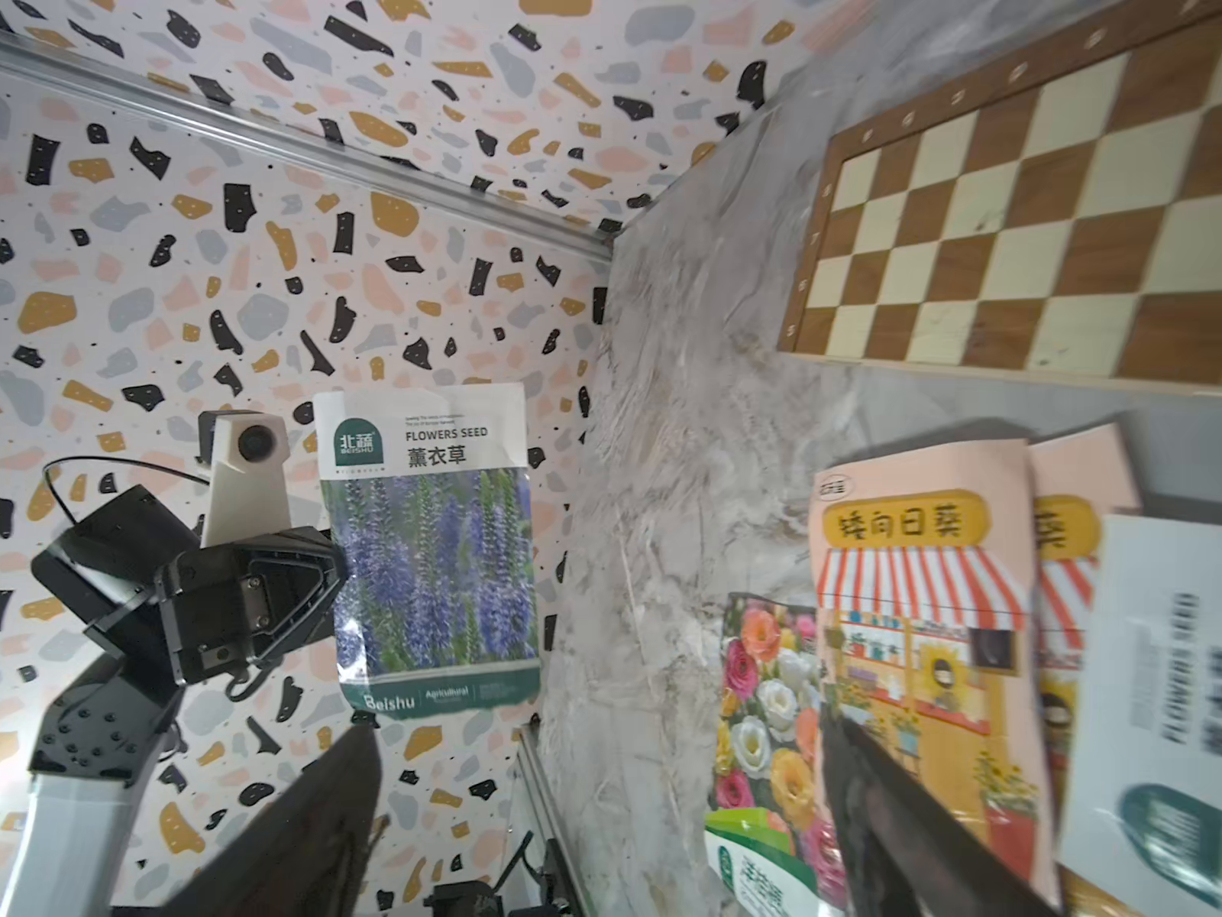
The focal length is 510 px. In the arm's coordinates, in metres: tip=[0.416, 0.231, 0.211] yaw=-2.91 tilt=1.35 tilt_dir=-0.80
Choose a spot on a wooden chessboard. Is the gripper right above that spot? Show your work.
Wooden chessboard: pixel (1088, 215)
Going straight down, the gripper lands at: (1158, 767)
Gap right in the picture ≈ 0.062 m, after correcting for the viewing angle (in raw pixels, the point is left of the landing spot)
Gap up in the picture ≈ 0.152 m
Picture right, in the arm's axes = (cos(yaw), sin(yaw)) = (cos(-2.91), sin(-2.91)) = (-0.973, -0.230)
Picture up, in the arm's axes = (-sin(yaw), cos(yaw)) = (0.230, -0.973)
Move = gap right * picture right + gap up * picture up = 0.062 * (-0.973, -0.230) + 0.152 * (0.230, -0.973) = (-0.025, -0.162) m
Target = tip + move = (0.416, 0.231) + (-0.025, -0.162) = (0.391, 0.069) m
Distance to move = sqrt((-0.025)^2 + (-0.162)^2) = 0.164 m
Lined up (within 0.02 m)? 0.164 >= 0.02, so no
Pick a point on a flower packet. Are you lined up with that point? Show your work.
Flower packet: pixel (421, 453)
Going straight down, the gripper lands at: (1158, 767)
Gap right in the picture ≈ -0.145 m
Gap up in the picture ≈ 0.129 m
Picture right, in the arm's axes = (cos(yaw), sin(yaw)) = (cos(-2.91), sin(-2.91)) = (-0.973, -0.230)
Picture up, in the arm's axes = (-sin(yaw), cos(yaw)) = (0.230, -0.973)
Move = gap right * picture right + gap up * picture up = -0.145 * (-0.973, -0.230) + 0.129 * (0.230, -0.973) = (0.171, -0.092) m
Target = tip + move = (0.416, 0.231) + (0.171, -0.092) = (0.587, 0.139) m
Distance to move = sqrt(0.171^2 + (-0.092)^2) = 0.194 m
Lined up (within 0.02 m)? 0.194 >= 0.02, so no
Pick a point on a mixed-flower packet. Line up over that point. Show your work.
Mixed-flower packet: pixel (773, 851)
Going straight down, the gripper lands at: (1158, 767)
Gap right in the picture ≈ -0.199 m
Gap up in the picture ≈ -0.037 m
Picture right, in the arm's axes = (cos(yaw), sin(yaw)) = (cos(-2.91), sin(-2.91)) = (-0.973, -0.230)
Picture up, in the arm's axes = (-sin(yaw), cos(yaw)) = (0.230, -0.973)
Move = gap right * picture right + gap up * picture up = -0.199 * (-0.973, -0.230) + (-0.037) * (0.230, -0.973) = (0.185, 0.082) m
Target = tip + move = (0.416, 0.231) + (0.185, 0.082) = (0.601, 0.313) m
Distance to move = sqrt(0.185^2 + 0.082^2) = 0.202 m
Lined up already (within 0.02 m)? 0.202 >= 0.02, so no
